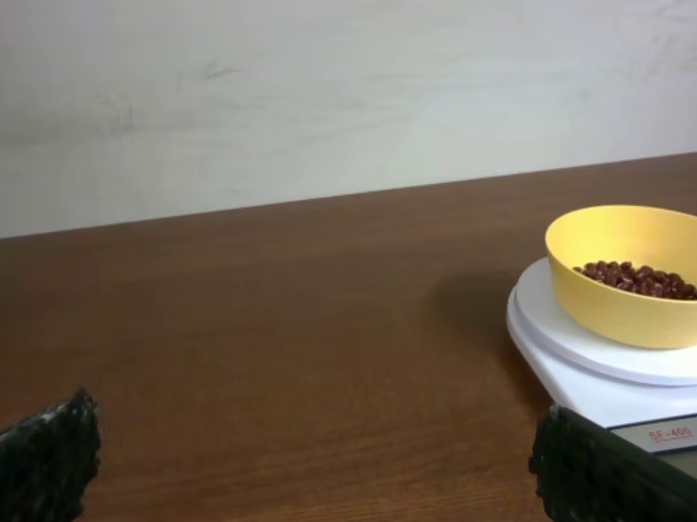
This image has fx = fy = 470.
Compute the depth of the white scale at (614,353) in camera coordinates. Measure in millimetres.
293 mm.
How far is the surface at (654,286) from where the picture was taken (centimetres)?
About 33.1 cm from the camera.
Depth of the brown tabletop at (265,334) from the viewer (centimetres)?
About 39.0 cm.
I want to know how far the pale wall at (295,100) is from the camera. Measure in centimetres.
56.1 cm or so.
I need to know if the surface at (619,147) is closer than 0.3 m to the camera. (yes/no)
No
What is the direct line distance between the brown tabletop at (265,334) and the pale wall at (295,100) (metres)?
The distance is about 0.305 m.
